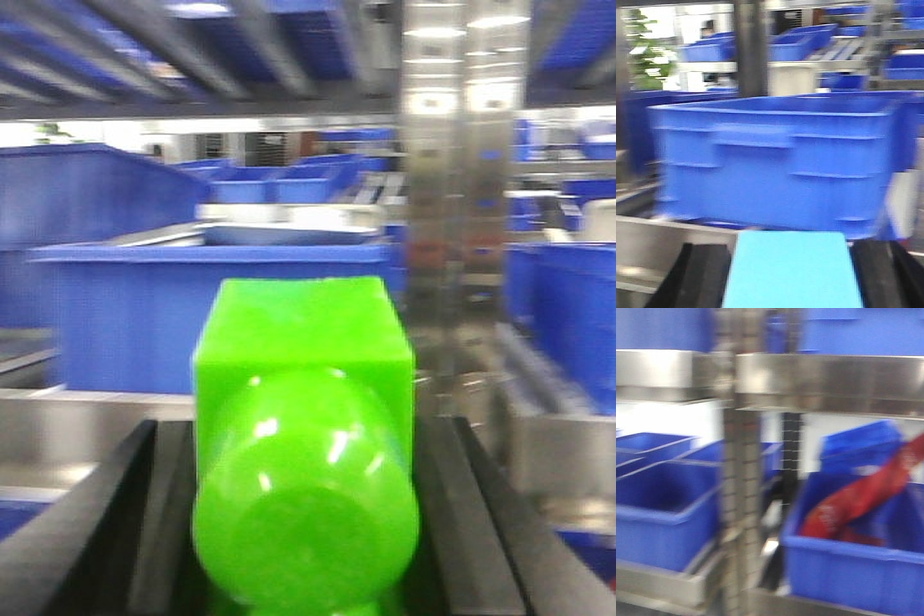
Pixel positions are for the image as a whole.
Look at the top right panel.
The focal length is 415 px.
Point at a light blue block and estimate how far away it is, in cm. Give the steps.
Location: (792, 294)
Opposite edges: (722, 301), (862, 301)
Span in the image = 862 - 722 = 140 px
Physical span ≈ 2.8 cm
Depth = focal length × physical span / span in the image = 415 × 2.8 / 140 = 8.3 cm
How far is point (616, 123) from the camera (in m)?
0.67
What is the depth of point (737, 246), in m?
0.10
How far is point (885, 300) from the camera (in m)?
0.09
